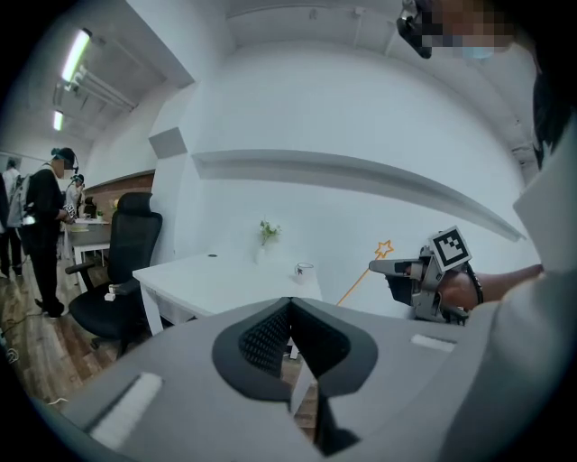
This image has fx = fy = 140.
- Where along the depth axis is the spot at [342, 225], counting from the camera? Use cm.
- 85.6 cm
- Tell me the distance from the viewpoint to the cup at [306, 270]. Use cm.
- 60.8 cm
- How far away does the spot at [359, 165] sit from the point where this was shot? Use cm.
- 76.9 cm
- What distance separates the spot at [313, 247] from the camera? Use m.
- 0.878 m
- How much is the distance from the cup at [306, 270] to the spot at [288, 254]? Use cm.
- 29.8 cm
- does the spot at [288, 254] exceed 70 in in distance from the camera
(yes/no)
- no
